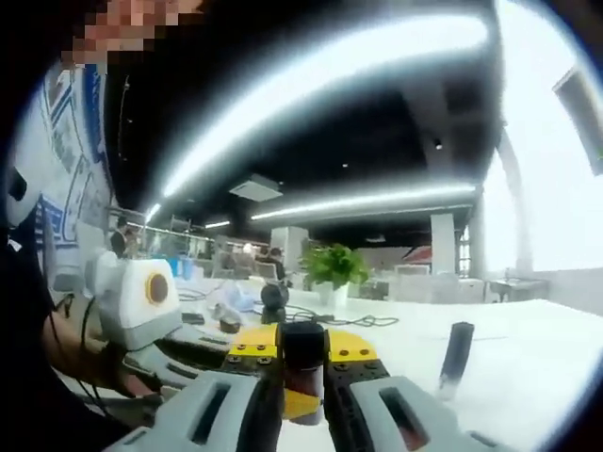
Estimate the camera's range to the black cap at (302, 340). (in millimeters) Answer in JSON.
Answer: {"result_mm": 100}
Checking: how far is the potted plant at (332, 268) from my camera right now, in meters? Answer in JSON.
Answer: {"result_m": 0.895}
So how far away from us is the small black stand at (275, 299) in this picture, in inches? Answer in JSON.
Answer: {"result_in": 22.9}
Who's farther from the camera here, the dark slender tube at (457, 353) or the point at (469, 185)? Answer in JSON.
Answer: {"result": "point at (469, 185)"}
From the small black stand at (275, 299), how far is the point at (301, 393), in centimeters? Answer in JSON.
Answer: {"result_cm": 50.6}
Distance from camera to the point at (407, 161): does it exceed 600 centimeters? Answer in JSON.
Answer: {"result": false}
